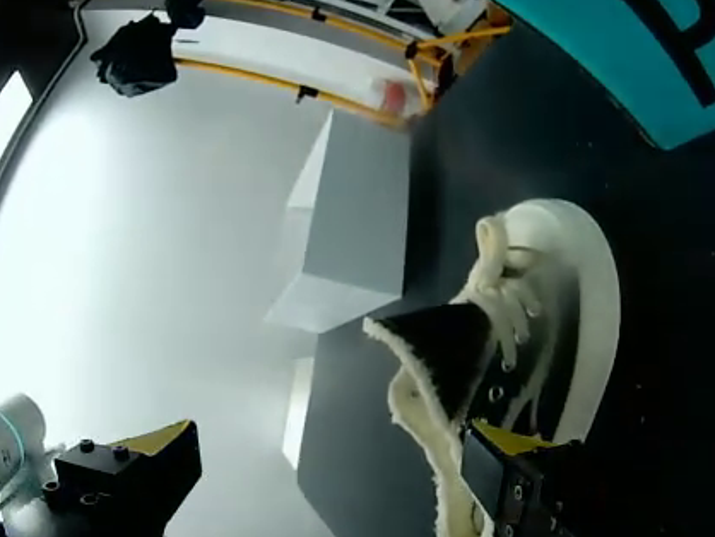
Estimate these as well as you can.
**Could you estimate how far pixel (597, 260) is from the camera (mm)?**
roughly 183 millimetres

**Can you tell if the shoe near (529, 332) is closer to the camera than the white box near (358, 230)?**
yep

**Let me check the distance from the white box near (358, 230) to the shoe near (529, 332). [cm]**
roughly 33.5 centimetres

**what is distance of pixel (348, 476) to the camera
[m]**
roughly 0.488 metres

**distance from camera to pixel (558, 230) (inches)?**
roughly 7.6 inches

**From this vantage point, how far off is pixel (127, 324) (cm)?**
roughly 140.8 centimetres

